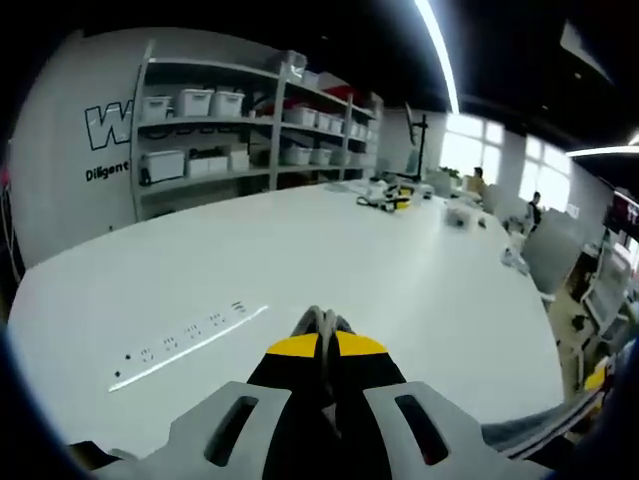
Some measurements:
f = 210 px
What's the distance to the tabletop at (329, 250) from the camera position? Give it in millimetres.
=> 509mm.
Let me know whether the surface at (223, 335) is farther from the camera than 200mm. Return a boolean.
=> True
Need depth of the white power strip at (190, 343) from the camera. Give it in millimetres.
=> 216mm.
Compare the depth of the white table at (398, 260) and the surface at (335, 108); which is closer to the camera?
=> The white table at (398, 260).
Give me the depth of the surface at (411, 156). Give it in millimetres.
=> 1833mm.
